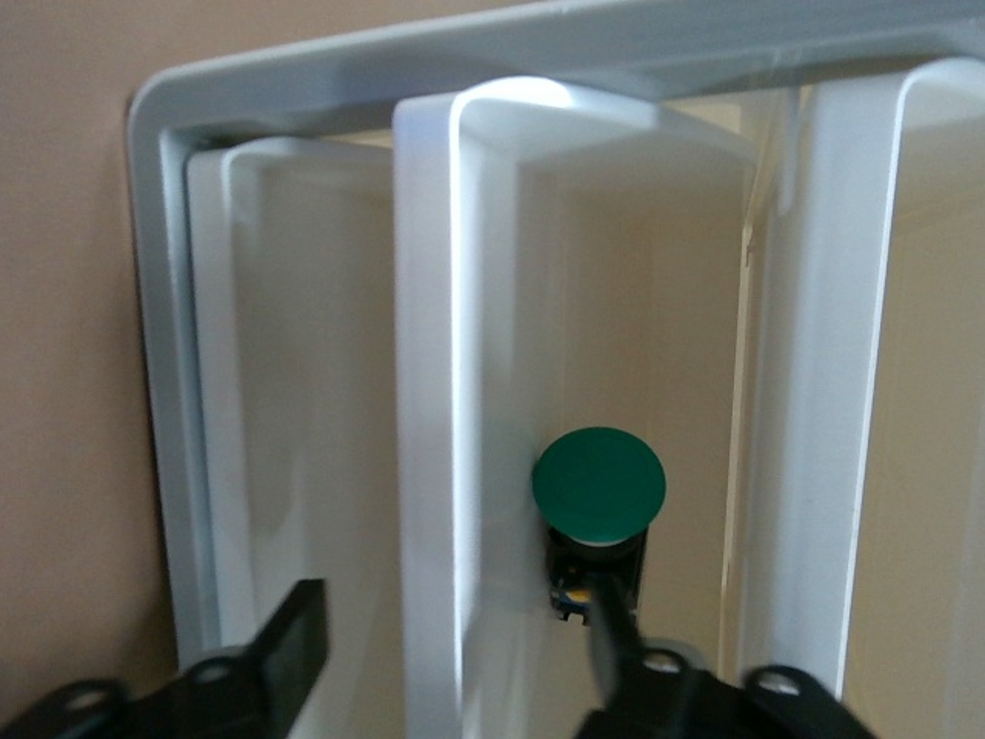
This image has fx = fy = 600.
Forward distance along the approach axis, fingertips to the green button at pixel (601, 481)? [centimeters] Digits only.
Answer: 1.2
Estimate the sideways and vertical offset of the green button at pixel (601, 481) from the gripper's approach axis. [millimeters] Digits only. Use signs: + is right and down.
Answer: [40, -31]
